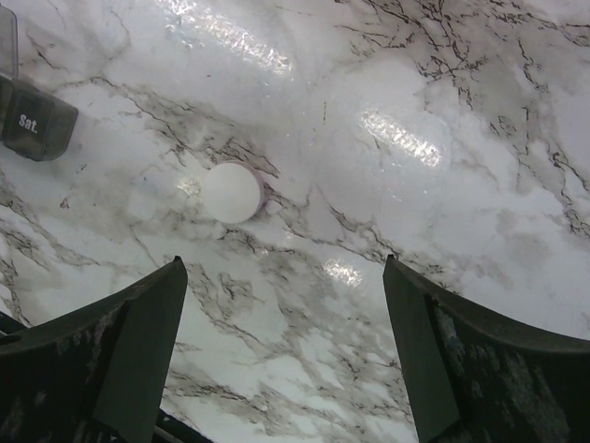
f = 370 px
Locate the cap with one point. (231, 193)
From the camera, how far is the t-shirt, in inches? No t-shirt in view.
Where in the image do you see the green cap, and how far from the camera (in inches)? Not in view.
